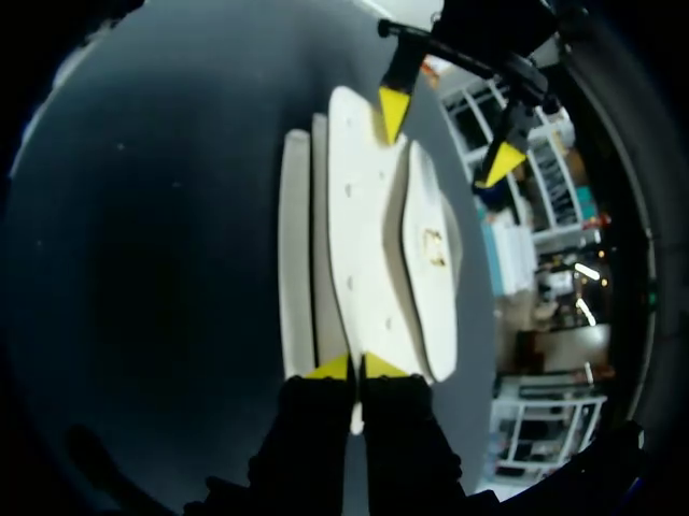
How far away does the bag seen at (373,237) sit from the point where this was shot?

0.115 meters.

How far away does the point at (490,204) sit from the point where this was shot?

2.607 meters.

How far away does the point at (390,226) sit from the point where this was shot?

0.128 meters.

How far away does the point at (398,140) sit from the point where this was shot?

0.153 meters.

How far away does the point at (269,396) sit from the point where this was shot?

0.116 meters.

